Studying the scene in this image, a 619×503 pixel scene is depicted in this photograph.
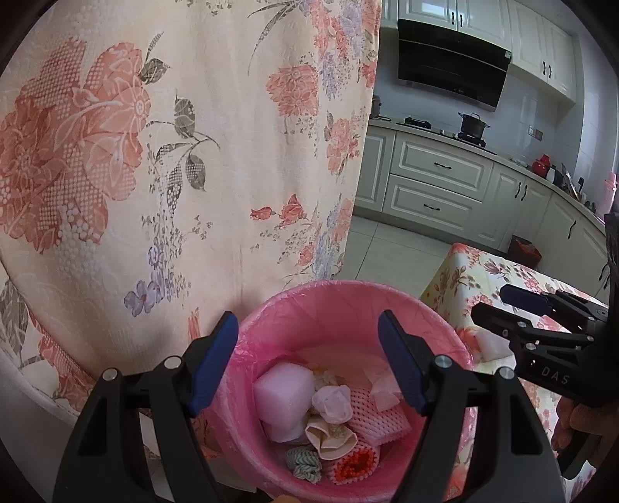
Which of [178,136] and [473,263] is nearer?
[178,136]

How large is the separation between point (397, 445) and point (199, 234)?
1.112 feet

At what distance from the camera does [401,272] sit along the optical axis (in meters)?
1.361

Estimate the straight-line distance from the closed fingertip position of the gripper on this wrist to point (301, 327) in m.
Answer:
0.172

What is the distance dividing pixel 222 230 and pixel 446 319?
1.337ft

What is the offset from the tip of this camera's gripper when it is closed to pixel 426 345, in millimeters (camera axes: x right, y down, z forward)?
(48, 2, -47)

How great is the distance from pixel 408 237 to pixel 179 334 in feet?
5.777

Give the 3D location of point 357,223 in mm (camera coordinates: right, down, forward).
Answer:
(378, -242, 1804)

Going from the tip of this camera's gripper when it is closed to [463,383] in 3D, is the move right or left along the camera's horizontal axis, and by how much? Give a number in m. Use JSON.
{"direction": "right", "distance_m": 0.052}

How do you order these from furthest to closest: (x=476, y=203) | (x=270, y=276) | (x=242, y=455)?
(x=476, y=203)
(x=270, y=276)
(x=242, y=455)

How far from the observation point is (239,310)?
10.95 inches

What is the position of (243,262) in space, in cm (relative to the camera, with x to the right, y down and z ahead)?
(-7.3, 0.9, 26.1)

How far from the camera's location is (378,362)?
1.044 ft

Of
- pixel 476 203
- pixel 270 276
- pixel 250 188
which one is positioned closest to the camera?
pixel 250 188

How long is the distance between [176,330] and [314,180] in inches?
10.36

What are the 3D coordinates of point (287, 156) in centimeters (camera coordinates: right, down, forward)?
(-2.4, -11.2, 25.8)

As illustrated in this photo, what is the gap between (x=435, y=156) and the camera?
4.500 ft

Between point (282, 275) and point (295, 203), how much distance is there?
11.1 cm

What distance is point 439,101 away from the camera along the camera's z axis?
1.493 m

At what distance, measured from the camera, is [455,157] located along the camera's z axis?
51.48 inches

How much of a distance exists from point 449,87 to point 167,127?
85.58 inches

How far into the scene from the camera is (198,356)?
0.262 feet

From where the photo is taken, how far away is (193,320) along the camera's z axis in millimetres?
183

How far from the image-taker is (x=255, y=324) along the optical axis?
0.737 feet

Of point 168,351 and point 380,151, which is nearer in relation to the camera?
point 168,351

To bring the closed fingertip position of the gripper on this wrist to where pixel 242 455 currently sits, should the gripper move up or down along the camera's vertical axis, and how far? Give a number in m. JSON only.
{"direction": "down", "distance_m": 0.104}
